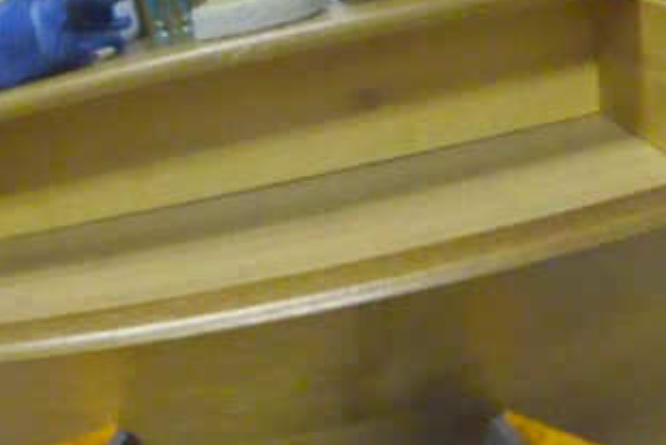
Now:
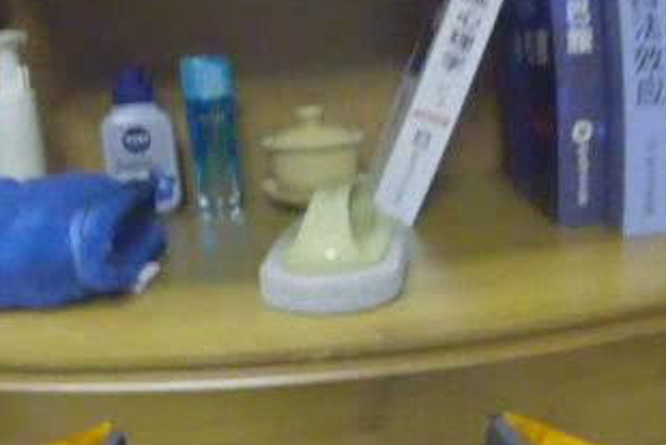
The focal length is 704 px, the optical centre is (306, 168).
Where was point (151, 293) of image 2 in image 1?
[108, 61]
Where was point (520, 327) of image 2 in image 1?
[416, 18]
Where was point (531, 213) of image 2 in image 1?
out of view
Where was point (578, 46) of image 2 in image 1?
out of view
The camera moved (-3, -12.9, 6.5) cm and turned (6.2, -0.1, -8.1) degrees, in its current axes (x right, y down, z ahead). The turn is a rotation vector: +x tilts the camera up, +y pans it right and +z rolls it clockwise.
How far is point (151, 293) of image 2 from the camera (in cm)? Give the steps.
In image 1: (108, 61)
Lens distortion: too large to triangulate
Estimated depth ≈ 38.4 cm
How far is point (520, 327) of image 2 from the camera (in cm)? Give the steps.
In image 1: (416, 18)
Lens distortion: too large to triangulate
Estimated depth ≈ 31.2 cm
